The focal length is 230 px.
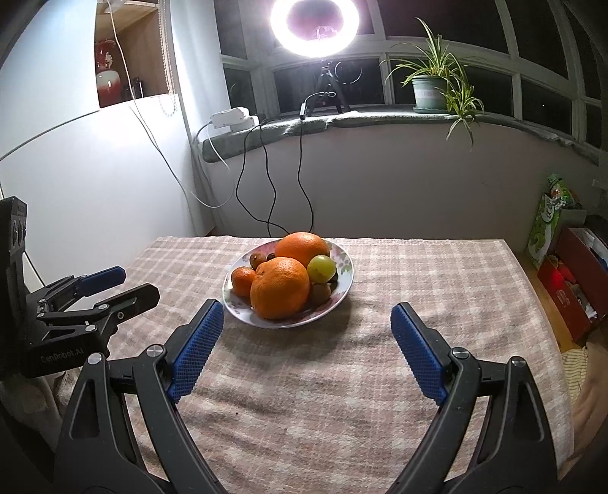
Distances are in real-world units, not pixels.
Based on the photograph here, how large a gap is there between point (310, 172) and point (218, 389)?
1.893 feet

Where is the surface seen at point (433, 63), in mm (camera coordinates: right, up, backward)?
(374, 515, -459)

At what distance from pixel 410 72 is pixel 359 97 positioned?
34.8 centimetres

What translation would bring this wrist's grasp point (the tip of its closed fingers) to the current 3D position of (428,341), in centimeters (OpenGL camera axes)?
(4.8, -0.4, 5.1)

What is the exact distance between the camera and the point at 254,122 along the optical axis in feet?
2.13

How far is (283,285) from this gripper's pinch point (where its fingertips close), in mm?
112

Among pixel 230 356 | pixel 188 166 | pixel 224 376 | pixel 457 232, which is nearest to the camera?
pixel 224 376

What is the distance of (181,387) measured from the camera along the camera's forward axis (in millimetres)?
63

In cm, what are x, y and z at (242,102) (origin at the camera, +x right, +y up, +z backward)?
(-35.1, 76.3, -110.5)

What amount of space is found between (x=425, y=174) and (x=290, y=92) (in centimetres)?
105.9

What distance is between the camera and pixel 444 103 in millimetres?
479

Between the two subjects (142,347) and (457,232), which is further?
(457,232)

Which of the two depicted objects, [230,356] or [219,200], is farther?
[219,200]

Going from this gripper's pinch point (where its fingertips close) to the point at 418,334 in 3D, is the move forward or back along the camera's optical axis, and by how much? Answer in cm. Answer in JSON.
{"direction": "back", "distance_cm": 4.5}

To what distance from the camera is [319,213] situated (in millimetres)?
717

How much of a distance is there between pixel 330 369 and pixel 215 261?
0.30 metres

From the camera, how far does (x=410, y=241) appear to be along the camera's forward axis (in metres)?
0.38

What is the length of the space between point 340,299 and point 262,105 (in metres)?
1.33

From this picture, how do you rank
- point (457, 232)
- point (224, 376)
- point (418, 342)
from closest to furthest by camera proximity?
point (418, 342), point (224, 376), point (457, 232)

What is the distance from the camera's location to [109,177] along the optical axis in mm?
408

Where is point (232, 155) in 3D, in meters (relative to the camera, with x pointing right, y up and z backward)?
(-0.224, 0.258, -0.662)

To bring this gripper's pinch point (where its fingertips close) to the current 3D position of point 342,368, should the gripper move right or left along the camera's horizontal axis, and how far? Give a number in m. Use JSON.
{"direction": "right", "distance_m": 0.037}

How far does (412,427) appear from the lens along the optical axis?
0.457ft

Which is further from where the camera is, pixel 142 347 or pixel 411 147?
pixel 411 147

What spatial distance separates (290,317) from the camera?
256mm

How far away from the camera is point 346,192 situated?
2.157 feet

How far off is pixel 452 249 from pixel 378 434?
30.7 cm
